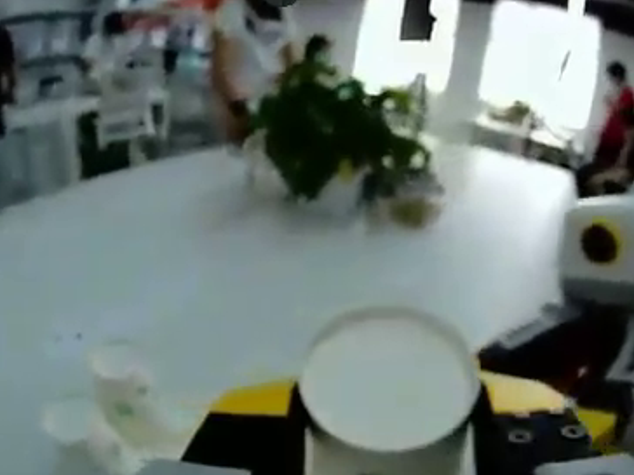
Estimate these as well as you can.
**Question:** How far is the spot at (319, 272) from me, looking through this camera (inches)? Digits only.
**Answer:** 23.3

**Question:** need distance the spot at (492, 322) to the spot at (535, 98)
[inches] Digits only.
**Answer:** 182.1

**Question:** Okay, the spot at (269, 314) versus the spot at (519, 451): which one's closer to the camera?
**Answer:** spot at (519, 451)

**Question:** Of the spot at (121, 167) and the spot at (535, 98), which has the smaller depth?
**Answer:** spot at (121, 167)

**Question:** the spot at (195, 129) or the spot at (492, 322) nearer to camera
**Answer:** spot at (492, 322)

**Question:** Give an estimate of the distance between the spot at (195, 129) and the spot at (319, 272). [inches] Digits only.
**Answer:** 72.0

